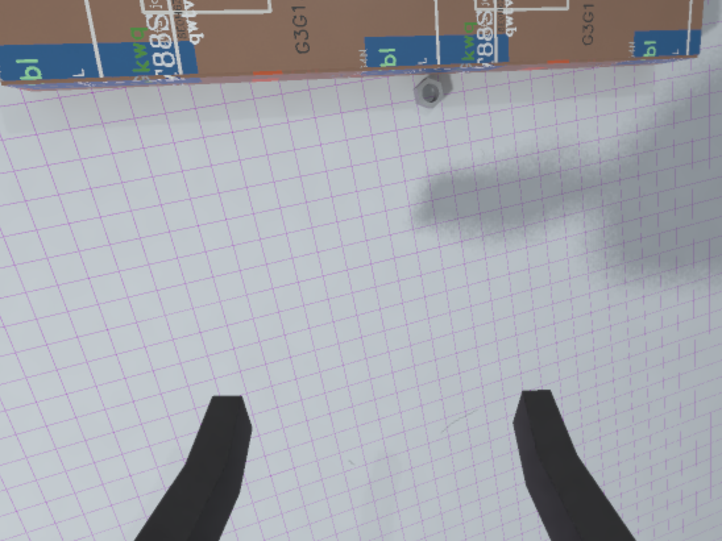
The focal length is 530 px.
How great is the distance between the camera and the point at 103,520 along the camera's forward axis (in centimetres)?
21.4

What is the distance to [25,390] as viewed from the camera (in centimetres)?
19.6

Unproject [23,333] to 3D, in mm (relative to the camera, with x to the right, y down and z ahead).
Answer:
(-114, 21, 192)

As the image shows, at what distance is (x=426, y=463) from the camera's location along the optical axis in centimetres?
24.0

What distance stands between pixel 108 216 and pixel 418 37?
0.392ft

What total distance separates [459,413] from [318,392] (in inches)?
2.59

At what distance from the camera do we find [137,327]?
0.653 feet

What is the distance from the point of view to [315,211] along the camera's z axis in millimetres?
202

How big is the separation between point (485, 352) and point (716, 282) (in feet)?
0.42

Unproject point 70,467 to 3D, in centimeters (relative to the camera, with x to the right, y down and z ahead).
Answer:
(-10.6, 7.3, 20.6)

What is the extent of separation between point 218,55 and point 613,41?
0.14 metres

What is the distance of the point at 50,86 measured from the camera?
0.16 meters

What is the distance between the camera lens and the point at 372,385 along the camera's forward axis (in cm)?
22.5

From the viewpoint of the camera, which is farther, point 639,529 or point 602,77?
point 639,529

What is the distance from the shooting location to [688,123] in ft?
0.74

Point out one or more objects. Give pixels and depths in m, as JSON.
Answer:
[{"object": "nut", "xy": [436, 96], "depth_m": 0.198}]
